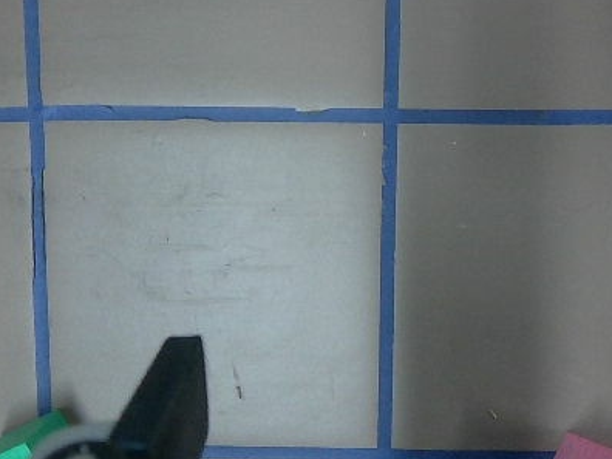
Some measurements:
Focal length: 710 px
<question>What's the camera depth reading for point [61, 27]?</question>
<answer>488 mm.</answer>
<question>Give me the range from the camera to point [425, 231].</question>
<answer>483 mm.</answer>
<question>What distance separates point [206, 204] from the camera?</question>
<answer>495 mm.</answer>
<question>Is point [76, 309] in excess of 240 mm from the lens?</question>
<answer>Yes.</answer>
